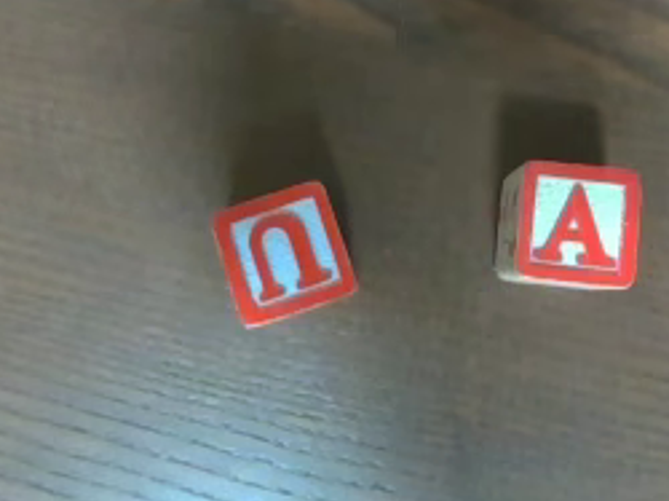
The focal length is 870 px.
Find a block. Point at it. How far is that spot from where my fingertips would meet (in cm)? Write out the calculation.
Where the fingertips would meet: pixel (307, 483), depth ~ 9.5 cm
Block: pixel (276, 231), depth ~ 21.8 cm
Forward = object depth - fingertip depth = 21.8 - 9.5 = 12.3 cm
Right of the fingertips ~ -0.9 cm
Down from the fingertips ~ -2.0 cm
Total distance = sqrt(forward**2 + right**2 + down**2) = sqrt(12.3**2 + (-0.9)**2 + (-2.0)**2) = 12.5 cm
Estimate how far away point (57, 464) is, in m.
0.24
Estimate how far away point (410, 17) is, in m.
0.26
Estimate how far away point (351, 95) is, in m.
0.25
